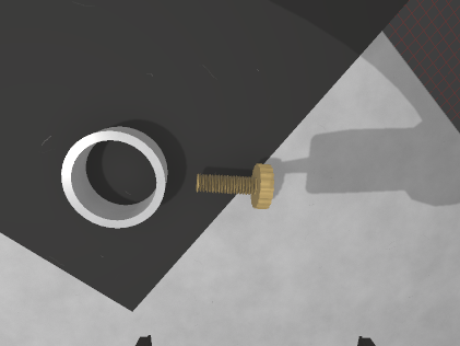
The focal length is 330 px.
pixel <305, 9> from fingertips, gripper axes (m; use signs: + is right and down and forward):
[0.063, -0.161, 0.270]
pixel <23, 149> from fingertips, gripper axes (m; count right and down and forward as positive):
[-0.219, -0.033, 0.221]
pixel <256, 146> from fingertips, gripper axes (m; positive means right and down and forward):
[0.017, -0.029, 0.254]
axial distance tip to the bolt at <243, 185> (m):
0.218
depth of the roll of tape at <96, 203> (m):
0.333
